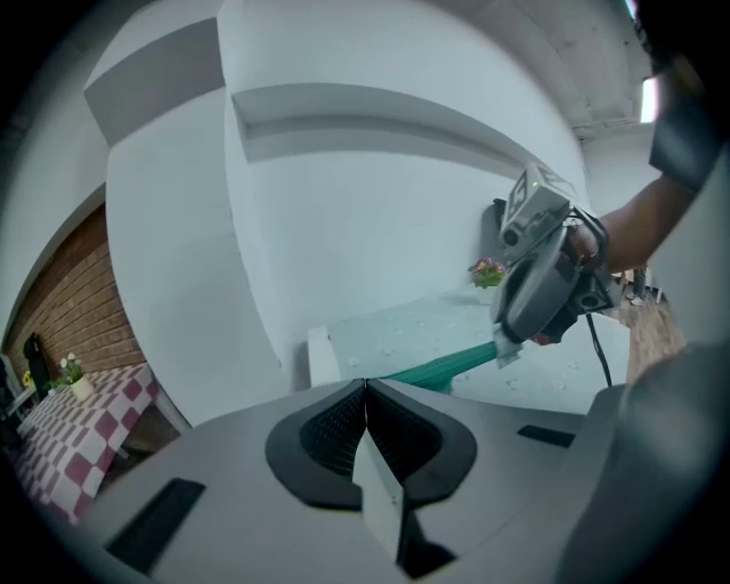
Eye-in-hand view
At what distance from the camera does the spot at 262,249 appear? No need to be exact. about 19 in
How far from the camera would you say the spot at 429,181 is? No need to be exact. about 24 in
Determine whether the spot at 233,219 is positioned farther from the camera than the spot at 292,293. no
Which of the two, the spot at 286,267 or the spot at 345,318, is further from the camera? the spot at 345,318
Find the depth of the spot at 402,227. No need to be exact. about 24 in
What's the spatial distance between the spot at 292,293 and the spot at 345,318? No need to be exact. about 8 in
